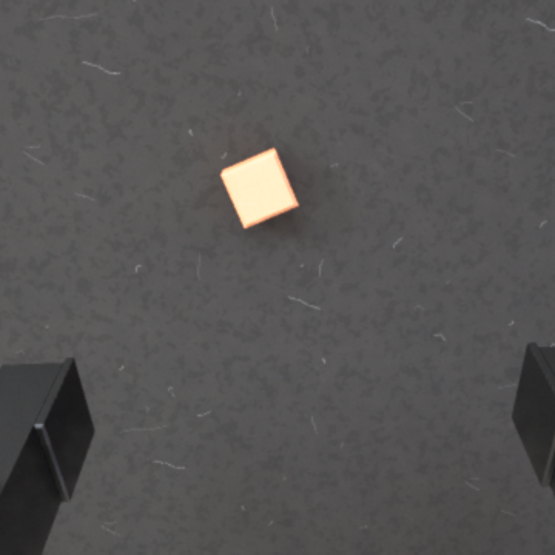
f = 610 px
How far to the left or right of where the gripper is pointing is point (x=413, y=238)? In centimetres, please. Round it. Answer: 5 cm to the right.
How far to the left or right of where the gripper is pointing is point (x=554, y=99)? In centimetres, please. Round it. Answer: 10 cm to the right.
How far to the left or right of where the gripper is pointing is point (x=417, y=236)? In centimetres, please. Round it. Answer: 5 cm to the right.
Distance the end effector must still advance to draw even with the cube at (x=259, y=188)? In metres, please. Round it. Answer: 0.11 m.
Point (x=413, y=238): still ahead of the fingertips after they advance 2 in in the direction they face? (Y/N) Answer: Y.
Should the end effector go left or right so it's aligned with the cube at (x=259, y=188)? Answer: Left.
